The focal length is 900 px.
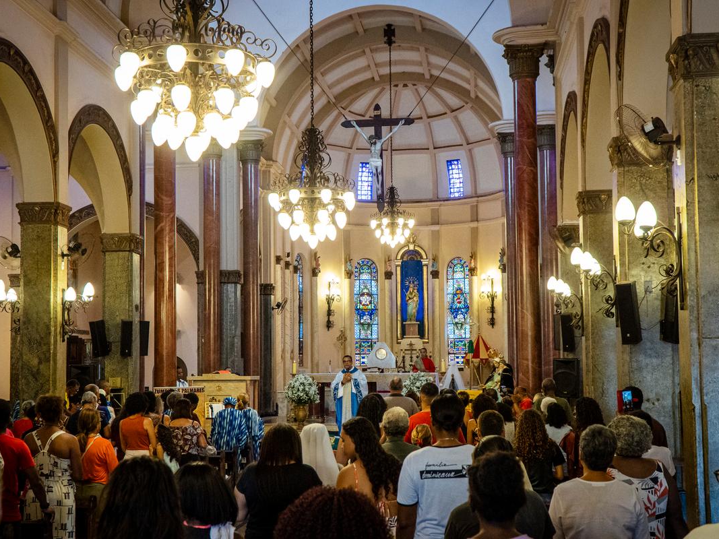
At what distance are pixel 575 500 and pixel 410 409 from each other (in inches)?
234

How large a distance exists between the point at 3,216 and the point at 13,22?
971 centimetres

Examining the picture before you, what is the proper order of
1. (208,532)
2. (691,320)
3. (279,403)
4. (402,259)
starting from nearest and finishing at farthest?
(208,532) → (691,320) → (279,403) → (402,259)

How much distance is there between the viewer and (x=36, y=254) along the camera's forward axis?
502 inches

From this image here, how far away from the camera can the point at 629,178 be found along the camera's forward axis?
32.2ft

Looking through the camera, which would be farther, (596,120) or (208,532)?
(596,120)

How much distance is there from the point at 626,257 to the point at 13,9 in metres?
8.32

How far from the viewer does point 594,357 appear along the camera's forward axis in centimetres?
1167

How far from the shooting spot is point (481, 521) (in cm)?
327

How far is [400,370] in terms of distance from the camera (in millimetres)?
25954

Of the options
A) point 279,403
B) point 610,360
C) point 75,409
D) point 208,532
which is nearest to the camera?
point 208,532

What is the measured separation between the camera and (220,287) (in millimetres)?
21695

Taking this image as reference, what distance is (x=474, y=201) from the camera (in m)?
32.3

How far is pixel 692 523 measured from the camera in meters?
6.53

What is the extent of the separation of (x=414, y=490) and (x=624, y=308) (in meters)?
5.40

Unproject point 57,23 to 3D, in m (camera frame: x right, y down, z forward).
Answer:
(-4.34, -3.53, 12.95)

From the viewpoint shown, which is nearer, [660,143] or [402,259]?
[660,143]

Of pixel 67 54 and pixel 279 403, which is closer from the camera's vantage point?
pixel 67 54

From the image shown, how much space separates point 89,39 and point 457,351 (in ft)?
67.4

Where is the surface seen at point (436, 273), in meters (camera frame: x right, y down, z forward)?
(2.78, 0.13, 32.47)

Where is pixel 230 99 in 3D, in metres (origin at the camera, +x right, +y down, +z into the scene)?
(-1.11, -1.46, 7.75)

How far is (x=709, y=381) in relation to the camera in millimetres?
6492

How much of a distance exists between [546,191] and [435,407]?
582 inches
